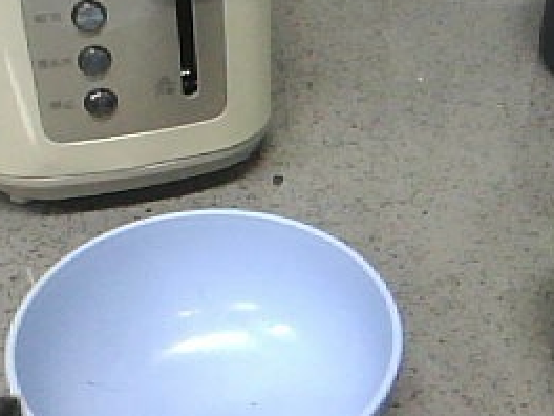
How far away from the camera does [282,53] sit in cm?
62.1

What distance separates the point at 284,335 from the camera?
1.329 ft

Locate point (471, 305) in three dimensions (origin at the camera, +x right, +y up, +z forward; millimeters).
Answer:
(85, -42, 443)

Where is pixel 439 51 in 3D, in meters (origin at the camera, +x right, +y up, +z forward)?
(0.099, 0.095, 0.623)

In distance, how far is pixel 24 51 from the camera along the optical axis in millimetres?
435

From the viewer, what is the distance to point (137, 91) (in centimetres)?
45.7

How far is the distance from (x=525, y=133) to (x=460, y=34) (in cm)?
11.4

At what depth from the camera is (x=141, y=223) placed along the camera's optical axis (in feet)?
1.310

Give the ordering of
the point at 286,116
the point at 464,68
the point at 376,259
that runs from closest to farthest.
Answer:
the point at 376,259
the point at 286,116
the point at 464,68

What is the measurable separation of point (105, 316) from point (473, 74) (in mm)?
298

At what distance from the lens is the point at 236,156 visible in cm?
50.2

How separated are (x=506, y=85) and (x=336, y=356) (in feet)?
0.860

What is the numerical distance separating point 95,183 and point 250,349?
0.411 feet

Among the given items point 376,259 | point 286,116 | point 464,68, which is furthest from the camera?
point 464,68

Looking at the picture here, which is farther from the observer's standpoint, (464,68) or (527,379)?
(464,68)

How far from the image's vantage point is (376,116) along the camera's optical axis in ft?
1.849

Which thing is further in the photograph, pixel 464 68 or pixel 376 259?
pixel 464 68

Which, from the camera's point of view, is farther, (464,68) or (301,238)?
(464,68)

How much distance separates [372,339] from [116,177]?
0.553 feet

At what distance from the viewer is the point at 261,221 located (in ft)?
1.317

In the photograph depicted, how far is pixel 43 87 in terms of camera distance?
1.463ft

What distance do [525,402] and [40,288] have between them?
0.190 m

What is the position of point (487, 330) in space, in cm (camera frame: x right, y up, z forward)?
(8.9, -5.2, 43.0)
